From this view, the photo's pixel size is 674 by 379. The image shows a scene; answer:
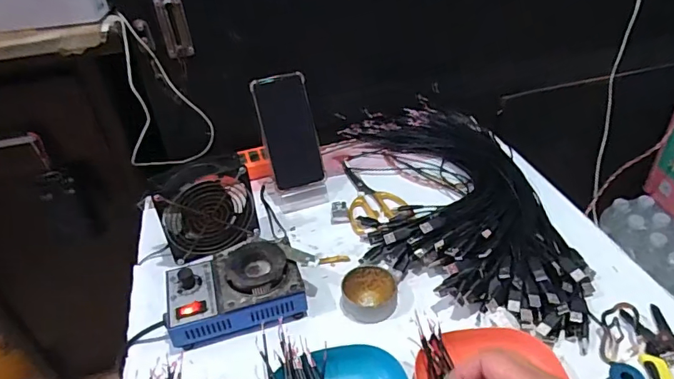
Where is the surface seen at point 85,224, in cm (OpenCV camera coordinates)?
(-41.5, 5.8, 79.8)

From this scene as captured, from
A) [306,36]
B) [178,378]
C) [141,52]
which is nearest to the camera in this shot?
[178,378]

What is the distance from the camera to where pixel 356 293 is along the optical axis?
0.571 metres

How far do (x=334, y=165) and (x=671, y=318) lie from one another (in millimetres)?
484

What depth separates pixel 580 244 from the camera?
1.994 feet

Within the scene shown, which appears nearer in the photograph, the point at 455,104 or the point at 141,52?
the point at 141,52

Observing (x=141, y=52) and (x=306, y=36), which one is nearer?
(x=141, y=52)

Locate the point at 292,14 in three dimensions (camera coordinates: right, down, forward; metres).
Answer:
(-0.070, -0.275, 0.761)

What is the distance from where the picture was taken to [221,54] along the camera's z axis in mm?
735

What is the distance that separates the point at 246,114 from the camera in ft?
2.531

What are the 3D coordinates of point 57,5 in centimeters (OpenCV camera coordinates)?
(-34.0, -22.4, 58.9)

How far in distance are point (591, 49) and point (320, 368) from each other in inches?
27.97

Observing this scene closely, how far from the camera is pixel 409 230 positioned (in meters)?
0.599

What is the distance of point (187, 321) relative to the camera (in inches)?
20.08

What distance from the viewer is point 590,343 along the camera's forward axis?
50.1 cm

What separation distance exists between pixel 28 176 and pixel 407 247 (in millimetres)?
568

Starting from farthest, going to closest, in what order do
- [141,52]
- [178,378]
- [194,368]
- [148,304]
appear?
[141,52] > [148,304] > [194,368] > [178,378]

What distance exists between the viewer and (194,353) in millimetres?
529

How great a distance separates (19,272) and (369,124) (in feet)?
2.211

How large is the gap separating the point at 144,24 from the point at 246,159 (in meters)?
0.242

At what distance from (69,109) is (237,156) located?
0.247 meters

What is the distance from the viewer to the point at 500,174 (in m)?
0.672

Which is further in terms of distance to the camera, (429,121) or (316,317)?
(429,121)
